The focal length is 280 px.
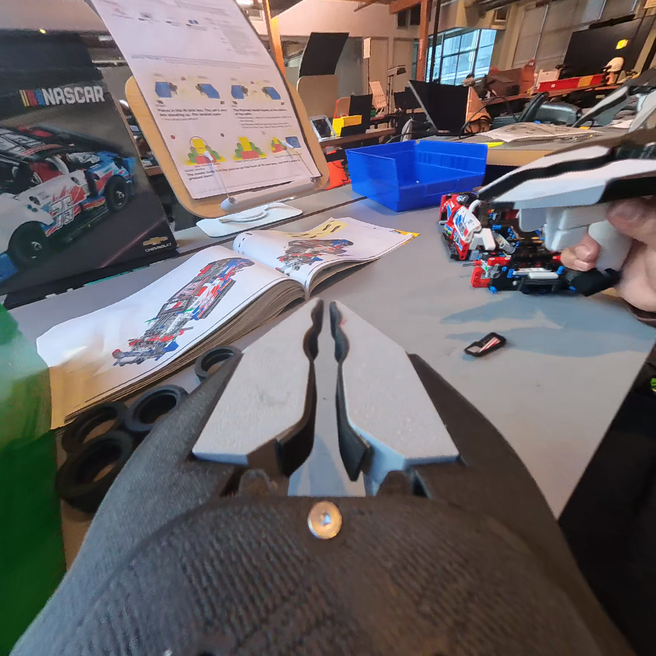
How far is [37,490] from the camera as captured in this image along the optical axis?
15.7 cm

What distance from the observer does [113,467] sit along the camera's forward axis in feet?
0.55

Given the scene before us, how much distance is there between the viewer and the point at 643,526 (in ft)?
0.68

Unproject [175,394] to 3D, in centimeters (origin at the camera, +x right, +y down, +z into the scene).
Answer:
(-11.9, 5.1, 21.4)

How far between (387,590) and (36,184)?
0.62m

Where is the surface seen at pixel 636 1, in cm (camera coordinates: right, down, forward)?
(518.1, -549.7, 463.0)

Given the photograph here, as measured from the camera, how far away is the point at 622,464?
0.24 meters

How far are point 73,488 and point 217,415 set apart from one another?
0.532 feet

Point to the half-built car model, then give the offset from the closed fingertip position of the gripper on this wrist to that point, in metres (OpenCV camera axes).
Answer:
(497, 248), offset (0.217, -0.087, 0.200)

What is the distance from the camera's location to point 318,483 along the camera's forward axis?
0.17 m

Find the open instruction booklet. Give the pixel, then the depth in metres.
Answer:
(213, 294), 0.319 metres

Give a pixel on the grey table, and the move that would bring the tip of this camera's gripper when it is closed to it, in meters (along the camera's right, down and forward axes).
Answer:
(408,319), offset (0.086, 0.006, 0.142)

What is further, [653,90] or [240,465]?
[653,90]

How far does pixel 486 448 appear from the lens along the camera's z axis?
0.07 meters

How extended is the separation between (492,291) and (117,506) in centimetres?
35.6

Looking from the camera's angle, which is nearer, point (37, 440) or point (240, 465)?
point (240, 465)

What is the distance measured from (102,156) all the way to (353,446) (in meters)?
0.59

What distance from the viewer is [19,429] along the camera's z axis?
0.17m

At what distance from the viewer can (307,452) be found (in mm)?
78

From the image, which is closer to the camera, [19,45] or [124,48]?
[19,45]
